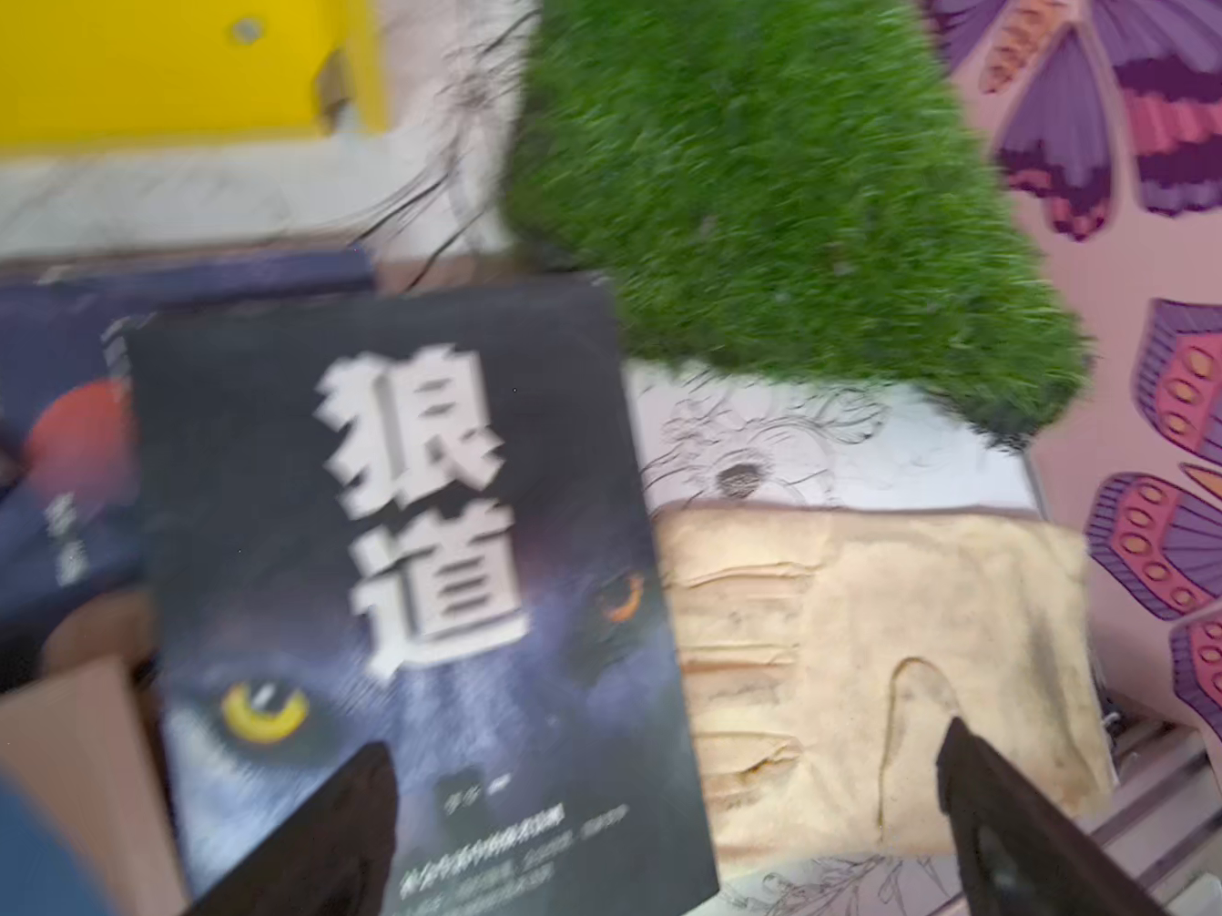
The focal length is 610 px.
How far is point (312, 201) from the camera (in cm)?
24.0
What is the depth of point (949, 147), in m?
0.260
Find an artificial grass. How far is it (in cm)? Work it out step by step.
Location: (752, 159)
Edge pixels: (517, 135), (993, 174)
Size in the image = sqrt((993 - 517)^2 + (174 - 135)^2) = 478 px
Physical size ≈ 20.3 cm
Distance from the camera = focal length * physical size / size in the image = 610 * 20.3 / 478 = 25.9 cm
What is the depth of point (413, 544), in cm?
19.4
